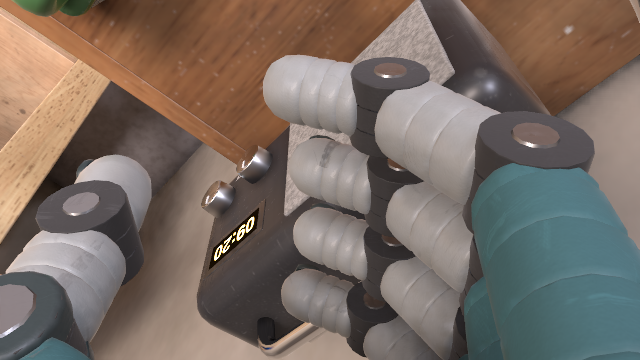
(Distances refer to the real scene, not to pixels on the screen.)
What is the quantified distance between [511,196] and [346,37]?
1.086ft

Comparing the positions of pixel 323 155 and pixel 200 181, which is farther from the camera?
pixel 200 181

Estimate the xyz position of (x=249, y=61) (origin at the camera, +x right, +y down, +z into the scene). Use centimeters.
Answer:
(-5.5, -9.2, 39.3)

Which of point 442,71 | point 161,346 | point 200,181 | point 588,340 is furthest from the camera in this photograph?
point 200,181

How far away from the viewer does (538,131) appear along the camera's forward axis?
8.0cm

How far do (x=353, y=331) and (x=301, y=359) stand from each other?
398 millimetres

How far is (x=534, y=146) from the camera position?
0.077 metres

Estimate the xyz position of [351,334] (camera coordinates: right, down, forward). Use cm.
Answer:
(0.9, 4.4, 14.5)

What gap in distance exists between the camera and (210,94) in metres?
0.411

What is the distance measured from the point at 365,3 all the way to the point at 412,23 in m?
0.062

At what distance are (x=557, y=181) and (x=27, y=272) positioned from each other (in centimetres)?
9.8

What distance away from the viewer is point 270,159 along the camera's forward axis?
378mm

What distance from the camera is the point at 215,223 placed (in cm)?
40.3

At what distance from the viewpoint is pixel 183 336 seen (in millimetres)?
774

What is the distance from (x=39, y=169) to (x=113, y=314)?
50.0 cm

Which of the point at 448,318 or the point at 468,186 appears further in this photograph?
the point at 448,318

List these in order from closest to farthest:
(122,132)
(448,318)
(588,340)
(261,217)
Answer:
(588,340) → (448,318) → (261,217) → (122,132)

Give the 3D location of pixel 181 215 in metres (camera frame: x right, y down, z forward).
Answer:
(-0.319, 0.082, 1.162)

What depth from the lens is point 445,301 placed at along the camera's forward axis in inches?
4.44

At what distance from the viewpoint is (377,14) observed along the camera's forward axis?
371 millimetres

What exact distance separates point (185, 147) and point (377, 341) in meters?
1.339

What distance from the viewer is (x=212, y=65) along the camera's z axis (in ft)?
1.295
